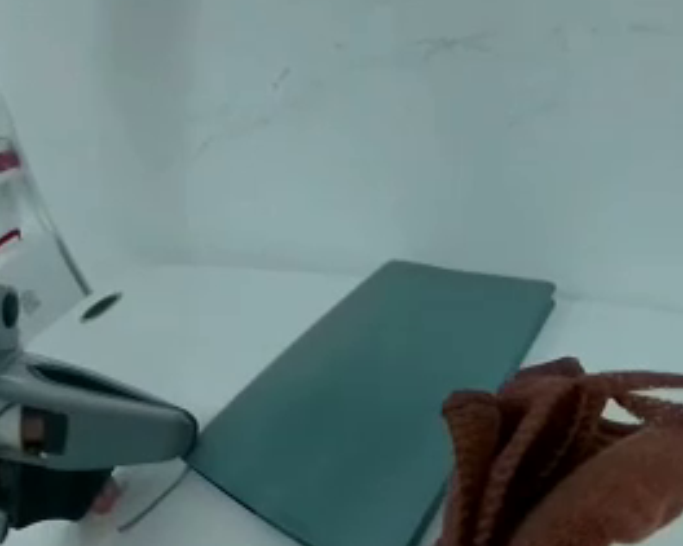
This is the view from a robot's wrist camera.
Q1. Distance of the surface at <329, 223> from the lens in cm?
A1. 38.0

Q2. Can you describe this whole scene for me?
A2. A flat, dark teal object with rounded corners lies on a white surface in front of a pale wall with faint marks. Something reddish-brown and folded, with a ribbed texture, fills the lower right corner. Grey and black mechanical parts reach in from the left.

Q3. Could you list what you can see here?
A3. A flat teal object, a crumpled reddish-brown cloth-like item, a grey gripper part, a white surface and a pale wall.

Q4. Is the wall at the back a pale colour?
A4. Yes, it is pale.

Q5. What's the camera depth reading for the point at <554, 490> in cm?
A5. 6.9

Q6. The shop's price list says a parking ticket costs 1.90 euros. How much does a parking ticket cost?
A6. 1.90 euros

